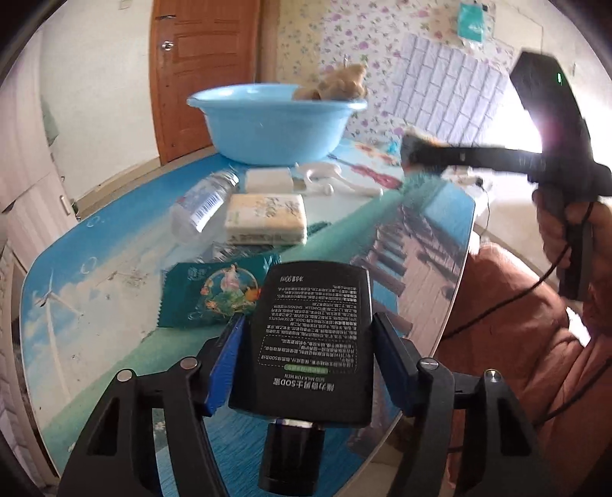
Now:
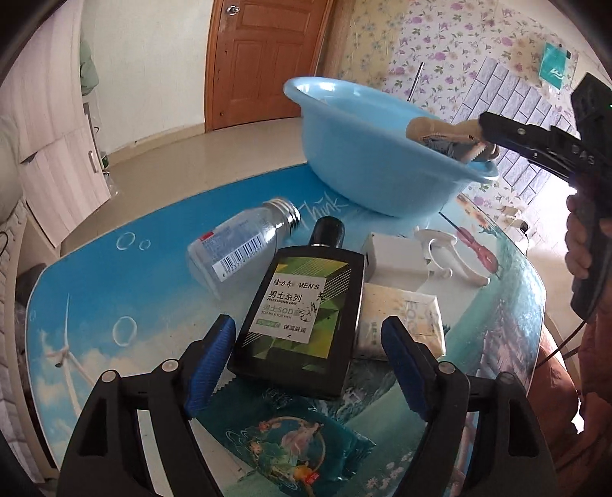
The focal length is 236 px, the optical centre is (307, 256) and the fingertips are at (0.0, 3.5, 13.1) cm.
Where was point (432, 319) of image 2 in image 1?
[292, 206]
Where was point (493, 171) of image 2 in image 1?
[358, 101]
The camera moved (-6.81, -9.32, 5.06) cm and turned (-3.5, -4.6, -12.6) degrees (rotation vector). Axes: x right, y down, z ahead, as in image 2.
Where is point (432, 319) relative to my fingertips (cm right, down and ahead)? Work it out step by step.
In image 1: (292, 206)
Lens distortion: too large to triangulate
Depth by eye ≈ 13.4 cm
Right of the camera ≈ 8.2 cm
Down from the camera ≈ 4.1 cm
Offset = (right, down, depth) - fingertips = (8.2, 4.1, 13.4) - (0.0, 3.5, 13.1) = (8.2, 0.6, 0.3) cm
Between the fingers? no
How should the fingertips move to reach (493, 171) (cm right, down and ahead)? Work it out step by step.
In image 1: (358, 101)
Lens distortion: too large to triangulate
Depth by eye ≈ 15.7 cm
Right of the camera ≈ 17.3 cm
Down from the camera ≈ -7.8 cm
Offset = (right, down, depth) - fingertips = (17.3, -7.8, 15.7) - (0.0, 3.5, 13.1) = (17.3, -11.3, 2.6) cm
Between the fingers? no
